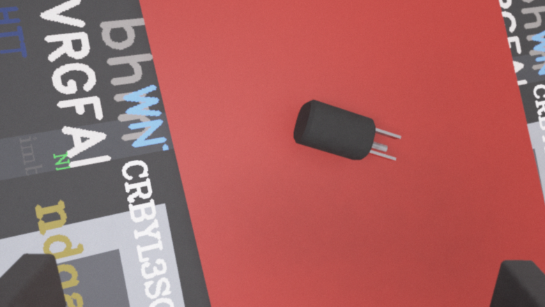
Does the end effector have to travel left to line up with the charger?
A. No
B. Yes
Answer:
A.
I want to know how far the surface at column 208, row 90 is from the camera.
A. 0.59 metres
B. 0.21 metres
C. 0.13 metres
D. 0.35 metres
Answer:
B.
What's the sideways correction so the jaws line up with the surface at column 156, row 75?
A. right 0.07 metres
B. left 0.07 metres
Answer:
B.
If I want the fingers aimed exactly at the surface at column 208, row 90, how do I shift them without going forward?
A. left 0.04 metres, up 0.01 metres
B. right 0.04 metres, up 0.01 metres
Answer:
A.
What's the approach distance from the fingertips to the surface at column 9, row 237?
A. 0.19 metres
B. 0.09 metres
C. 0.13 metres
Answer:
B.
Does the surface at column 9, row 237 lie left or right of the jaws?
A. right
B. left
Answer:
B.
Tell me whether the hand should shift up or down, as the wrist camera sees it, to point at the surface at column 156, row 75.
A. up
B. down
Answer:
A.
